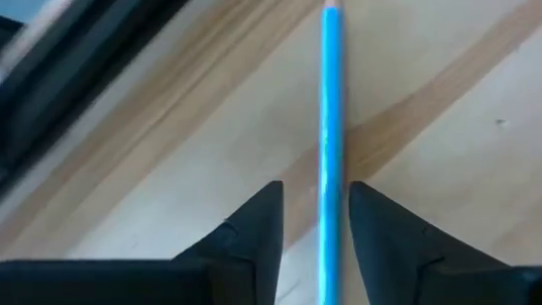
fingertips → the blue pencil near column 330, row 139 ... 20 millimetres
